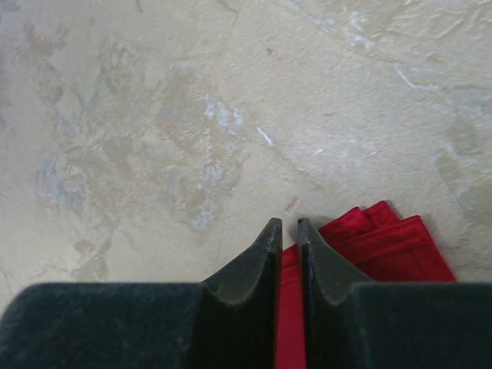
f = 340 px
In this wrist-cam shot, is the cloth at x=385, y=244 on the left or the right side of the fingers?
right
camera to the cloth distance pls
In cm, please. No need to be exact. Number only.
13
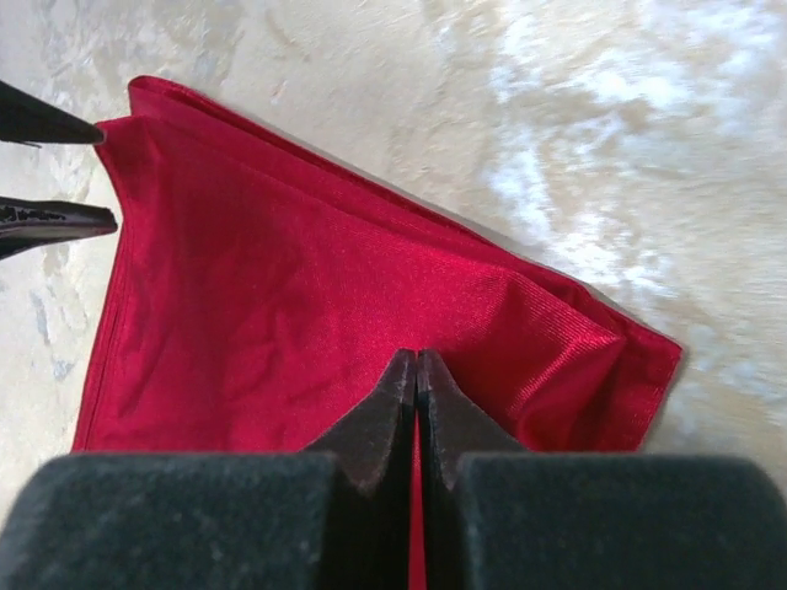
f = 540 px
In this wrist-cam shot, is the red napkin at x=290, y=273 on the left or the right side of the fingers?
left
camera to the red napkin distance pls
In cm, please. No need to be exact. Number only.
19
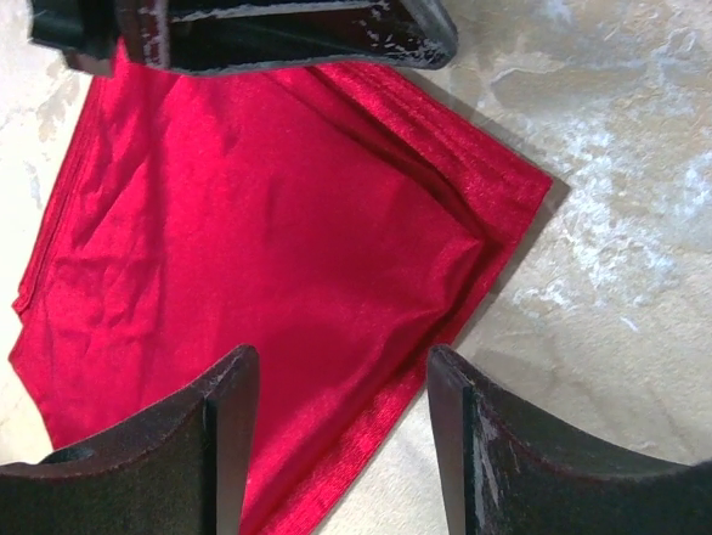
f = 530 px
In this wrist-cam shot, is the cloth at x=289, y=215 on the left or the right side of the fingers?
left
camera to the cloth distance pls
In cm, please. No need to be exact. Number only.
20
